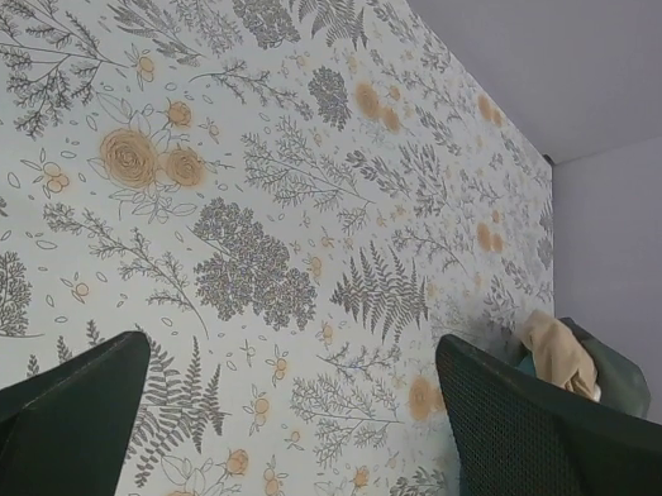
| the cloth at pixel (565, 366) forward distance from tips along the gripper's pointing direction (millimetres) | 170 |
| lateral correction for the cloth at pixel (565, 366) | right |
